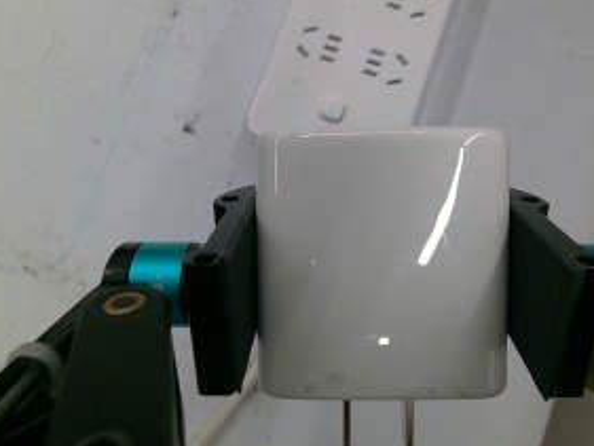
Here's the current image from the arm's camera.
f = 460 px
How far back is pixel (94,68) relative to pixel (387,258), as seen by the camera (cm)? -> 22.3
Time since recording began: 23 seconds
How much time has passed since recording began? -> 23 seconds
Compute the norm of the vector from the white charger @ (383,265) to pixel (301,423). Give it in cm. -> 22.0
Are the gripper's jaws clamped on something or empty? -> Clamped on something
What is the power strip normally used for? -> Plugging in several electrical devices
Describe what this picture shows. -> A black gripper with a teal band holds a glossy white plug-in charger by its sides, with a white power strip on the pale surface behind it.
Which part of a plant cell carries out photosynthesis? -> The chloroplast
